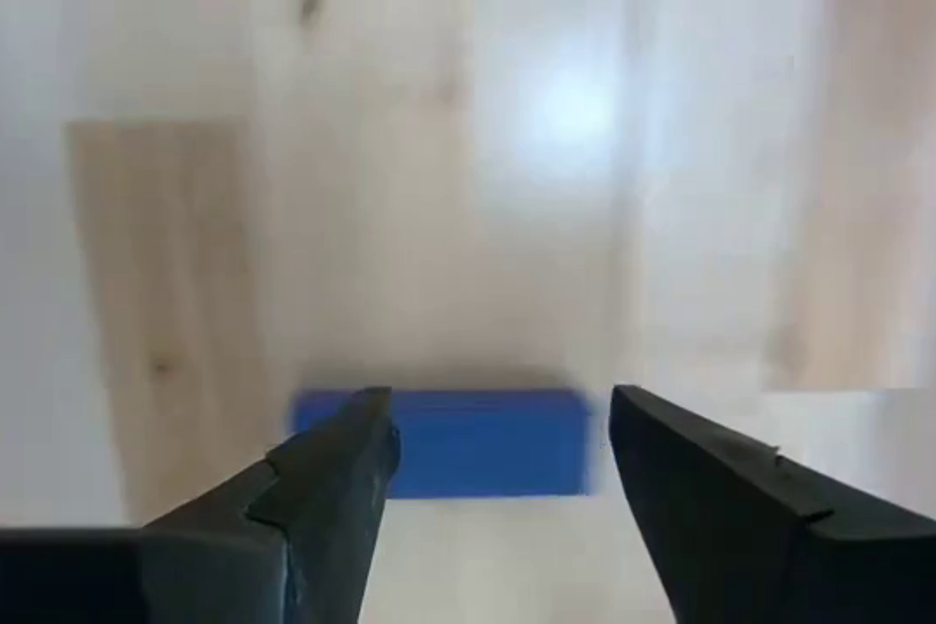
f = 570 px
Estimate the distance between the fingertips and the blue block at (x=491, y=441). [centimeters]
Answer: 3.4 centimeters.
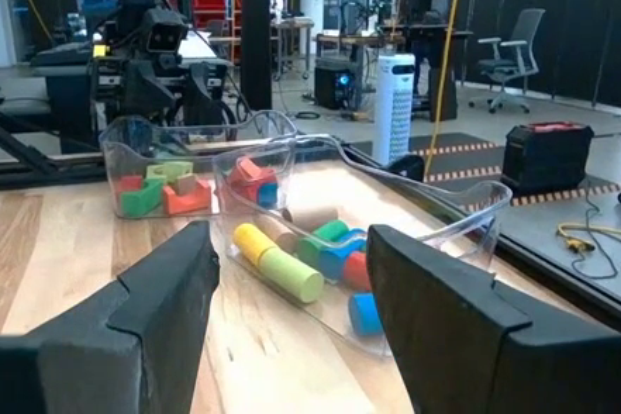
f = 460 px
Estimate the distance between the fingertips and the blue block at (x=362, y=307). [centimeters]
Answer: 28.2 centimeters.
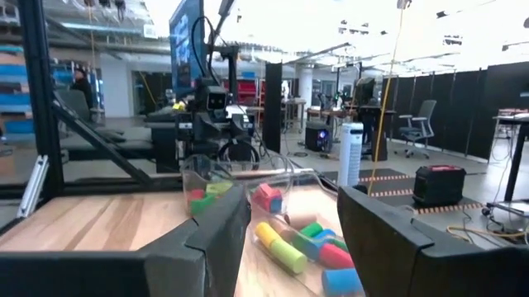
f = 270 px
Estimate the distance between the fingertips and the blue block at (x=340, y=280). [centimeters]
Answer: 30.8 centimeters.
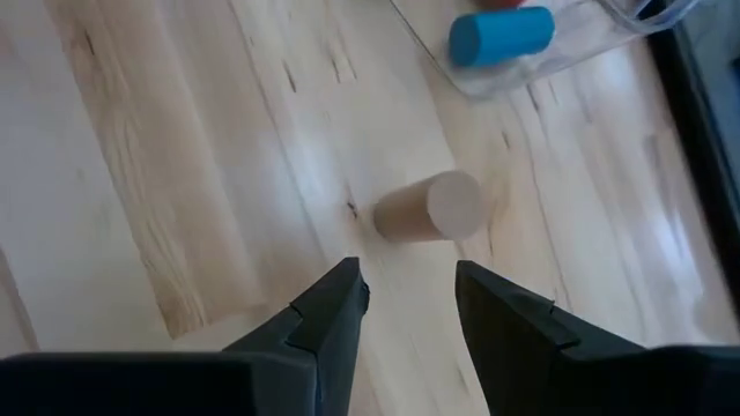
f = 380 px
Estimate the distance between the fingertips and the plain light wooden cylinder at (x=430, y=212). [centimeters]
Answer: 5.2 centimeters.
